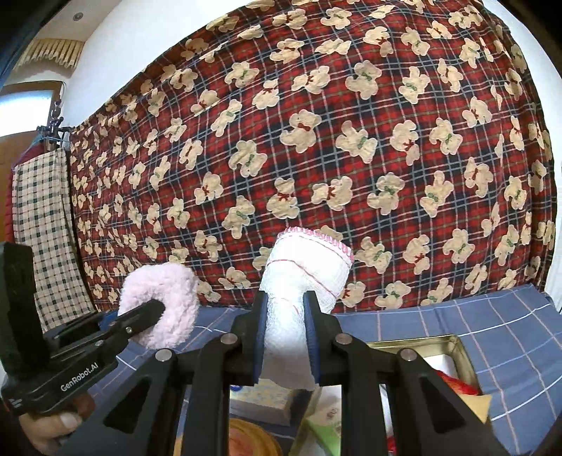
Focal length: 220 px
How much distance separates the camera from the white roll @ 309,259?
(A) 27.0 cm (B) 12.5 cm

B

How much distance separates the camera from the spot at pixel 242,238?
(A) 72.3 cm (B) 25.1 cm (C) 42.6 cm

C

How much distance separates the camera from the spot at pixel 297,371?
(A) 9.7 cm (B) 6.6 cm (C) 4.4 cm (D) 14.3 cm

A

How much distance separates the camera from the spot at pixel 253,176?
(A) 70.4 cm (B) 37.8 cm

B

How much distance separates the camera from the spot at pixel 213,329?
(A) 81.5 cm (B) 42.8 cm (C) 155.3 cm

B

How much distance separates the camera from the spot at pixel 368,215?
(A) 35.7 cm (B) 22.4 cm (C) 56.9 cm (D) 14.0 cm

A

